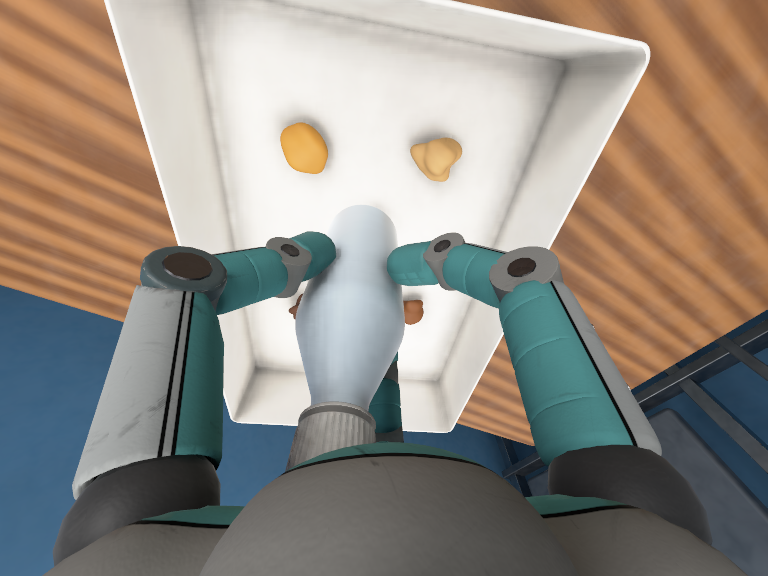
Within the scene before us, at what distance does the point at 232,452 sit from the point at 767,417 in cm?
199.1

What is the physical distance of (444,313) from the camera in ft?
1.801

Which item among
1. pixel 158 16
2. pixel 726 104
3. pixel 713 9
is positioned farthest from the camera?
pixel 726 104

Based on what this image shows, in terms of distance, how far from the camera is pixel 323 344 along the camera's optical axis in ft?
0.375

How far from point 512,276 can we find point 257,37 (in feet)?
1.281

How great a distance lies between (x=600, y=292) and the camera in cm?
53.6

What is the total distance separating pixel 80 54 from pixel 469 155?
468 mm

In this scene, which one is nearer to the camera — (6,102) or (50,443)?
(6,102)

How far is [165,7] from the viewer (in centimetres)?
25.7

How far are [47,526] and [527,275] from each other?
1.375 m

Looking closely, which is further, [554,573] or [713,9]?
[713,9]

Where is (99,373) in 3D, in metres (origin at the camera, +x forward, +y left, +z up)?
(1.101, 1.103, -0.332)

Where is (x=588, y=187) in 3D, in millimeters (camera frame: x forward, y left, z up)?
(420, -303, 149)

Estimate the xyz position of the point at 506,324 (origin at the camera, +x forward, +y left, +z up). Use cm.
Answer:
(8.7, -3.8, -1.1)

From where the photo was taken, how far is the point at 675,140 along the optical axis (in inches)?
15.21

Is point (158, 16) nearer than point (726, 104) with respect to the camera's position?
Yes

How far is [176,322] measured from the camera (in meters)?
0.072

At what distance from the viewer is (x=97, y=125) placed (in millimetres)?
358

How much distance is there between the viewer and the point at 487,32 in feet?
0.862

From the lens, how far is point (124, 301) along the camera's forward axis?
51.7cm

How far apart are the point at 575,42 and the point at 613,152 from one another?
215 millimetres

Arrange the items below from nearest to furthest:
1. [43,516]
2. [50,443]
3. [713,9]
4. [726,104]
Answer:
1. [713,9]
2. [726,104]
3. [43,516]
4. [50,443]

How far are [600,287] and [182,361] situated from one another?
64.6 cm
